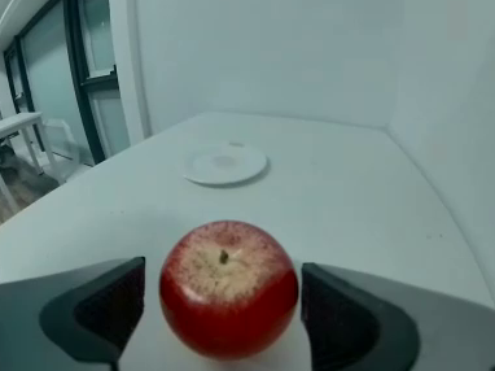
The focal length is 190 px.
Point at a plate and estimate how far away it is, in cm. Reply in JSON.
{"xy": [226, 164], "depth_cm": 32.9}
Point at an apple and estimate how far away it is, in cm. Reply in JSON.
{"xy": [228, 289], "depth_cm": 6.9}
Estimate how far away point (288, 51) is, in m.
0.515
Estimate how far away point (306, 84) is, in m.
0.539
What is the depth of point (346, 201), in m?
0.230
